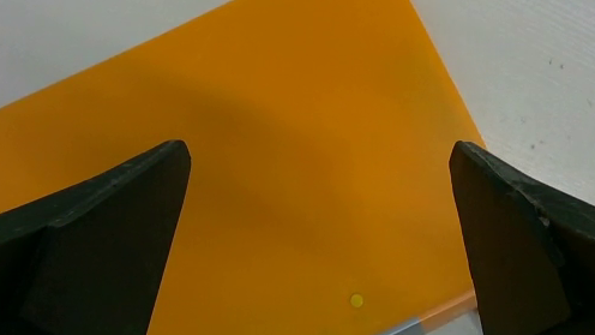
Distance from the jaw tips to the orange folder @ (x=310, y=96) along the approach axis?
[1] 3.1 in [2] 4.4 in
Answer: [2]
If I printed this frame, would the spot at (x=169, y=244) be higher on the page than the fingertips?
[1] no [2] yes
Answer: [1]
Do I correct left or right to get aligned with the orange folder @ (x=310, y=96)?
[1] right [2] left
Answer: [2]
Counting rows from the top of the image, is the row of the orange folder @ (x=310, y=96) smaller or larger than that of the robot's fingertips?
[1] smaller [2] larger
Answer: [1]
